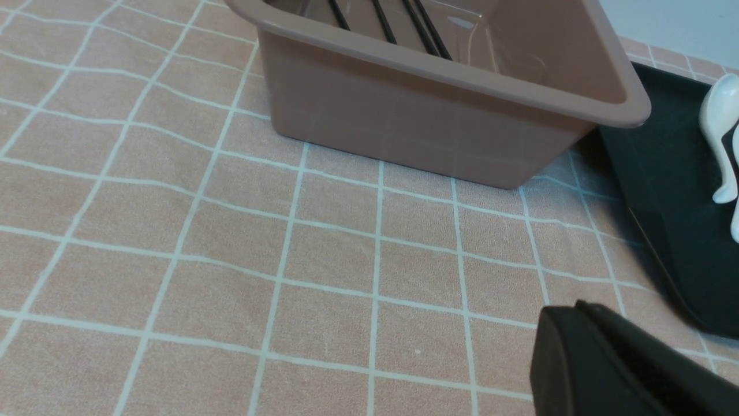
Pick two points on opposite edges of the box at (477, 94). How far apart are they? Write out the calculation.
Physical size ~ 20.5 cm
Edges: (268, 94), (646, 94)
Size in pixels = 646 - 268 = 378 px
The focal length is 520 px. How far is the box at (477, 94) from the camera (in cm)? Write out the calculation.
Depth = focal length * physical size / size in pixels = 520 * 20.5 / 378 = 28.2 cm
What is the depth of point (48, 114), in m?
0.274
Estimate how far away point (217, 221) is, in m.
0.258
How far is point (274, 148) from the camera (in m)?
0.304
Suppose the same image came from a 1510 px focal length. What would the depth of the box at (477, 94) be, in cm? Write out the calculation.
Depth = focal length * physical size / size in pixels = 1510 * 20.5 / 378 = 81.9 cm
